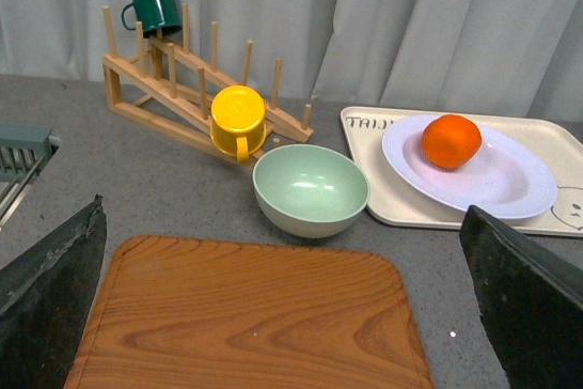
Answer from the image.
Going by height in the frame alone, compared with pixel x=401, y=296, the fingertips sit higher.
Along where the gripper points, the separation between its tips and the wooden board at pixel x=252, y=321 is 17.6 cm.
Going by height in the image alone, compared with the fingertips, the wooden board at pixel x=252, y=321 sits lower.
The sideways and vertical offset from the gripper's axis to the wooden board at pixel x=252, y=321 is 0.2 cm right and 27.0 cm down.
